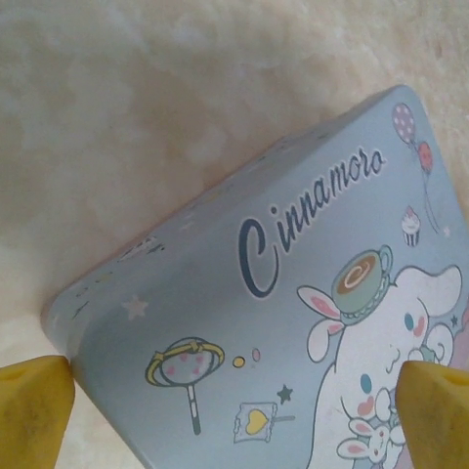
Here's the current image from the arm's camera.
Q: Say the move that gets the fingers lined up with the blue tin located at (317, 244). (Unit: m)
A: It needs 0.027m to the right and 0.013m up.
Q: Give the along-axis distance from the fingertip plane to the blue tin. (Unit: m)
A: 0.046m or so.
